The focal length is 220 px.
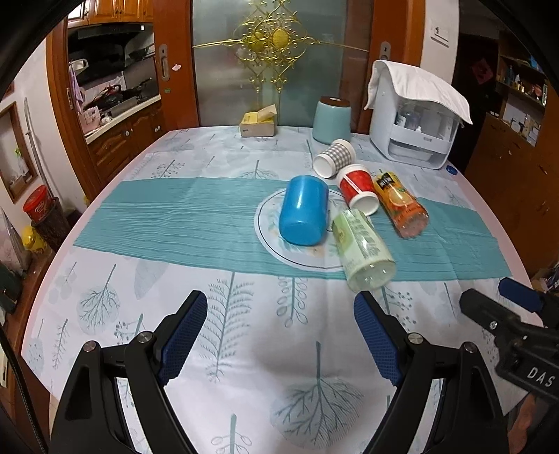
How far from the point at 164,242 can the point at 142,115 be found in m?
1.679

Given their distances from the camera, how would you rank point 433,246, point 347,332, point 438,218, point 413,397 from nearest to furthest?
1. point 413,397
2. point 347,332
3. point 433,246
4. point 438,218

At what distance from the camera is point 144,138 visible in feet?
4.584

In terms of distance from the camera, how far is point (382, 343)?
0.076 m

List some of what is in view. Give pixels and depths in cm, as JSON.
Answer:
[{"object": "green bottle", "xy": [363, 251], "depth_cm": 23.8}, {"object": "pale blue jar", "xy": [332, 121], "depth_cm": 52.3}, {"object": "table", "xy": [147, 314], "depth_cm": 23.1}, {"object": "checked cup", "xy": [334, 159], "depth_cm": 41.5}, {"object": "red cup", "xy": [358, 189], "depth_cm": 34.0}, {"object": "round mat", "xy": [300, 258], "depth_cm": 30.4}]

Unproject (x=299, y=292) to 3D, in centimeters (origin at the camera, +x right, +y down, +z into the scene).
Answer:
(2.7, 7.1, 26.8)

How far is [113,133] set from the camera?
1.022 meters

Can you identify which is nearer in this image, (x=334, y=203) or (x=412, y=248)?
(x=412, y=248)

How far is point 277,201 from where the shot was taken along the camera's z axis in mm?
389

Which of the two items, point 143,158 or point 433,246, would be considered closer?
point 433,246

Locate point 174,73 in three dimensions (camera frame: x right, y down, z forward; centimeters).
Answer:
(-37.4, -58.8, 53.9)

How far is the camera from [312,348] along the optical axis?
0.217 metres

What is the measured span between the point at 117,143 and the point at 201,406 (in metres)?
1.639

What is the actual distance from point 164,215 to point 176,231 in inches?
2.15

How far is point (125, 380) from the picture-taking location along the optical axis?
16.6cm

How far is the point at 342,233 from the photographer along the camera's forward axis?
0.924ft

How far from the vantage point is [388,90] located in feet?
1.378

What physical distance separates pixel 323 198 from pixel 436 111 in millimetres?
501
